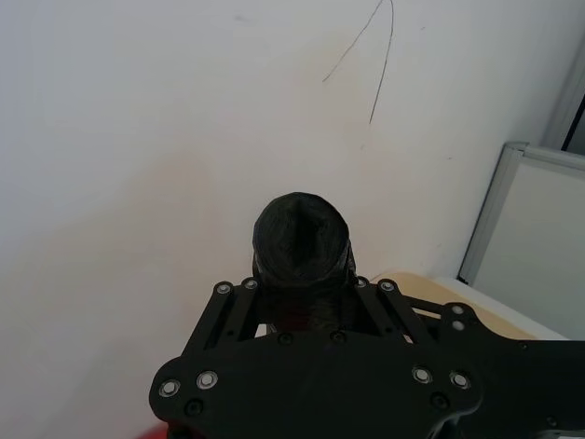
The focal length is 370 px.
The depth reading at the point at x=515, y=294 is 72.3 cm.
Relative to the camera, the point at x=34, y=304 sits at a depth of 20.0 cm.
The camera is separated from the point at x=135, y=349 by 26.6 cm.
